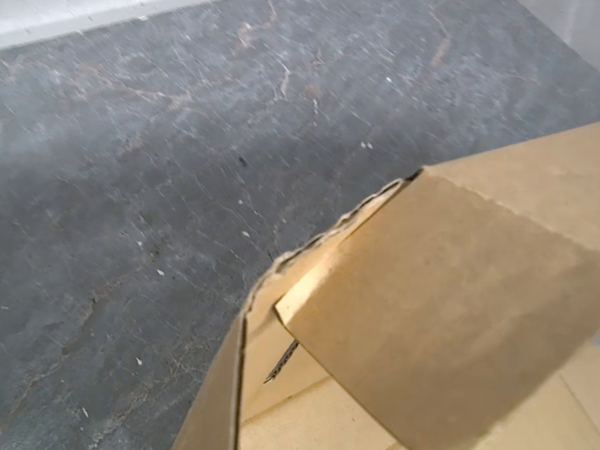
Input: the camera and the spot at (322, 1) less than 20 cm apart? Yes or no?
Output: no
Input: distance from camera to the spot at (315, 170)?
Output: about 38.4 cm
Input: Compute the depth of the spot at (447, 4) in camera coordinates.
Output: about 64.6 cm
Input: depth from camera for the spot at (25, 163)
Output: about 26.8 cm
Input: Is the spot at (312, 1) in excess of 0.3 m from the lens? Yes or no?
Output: yes
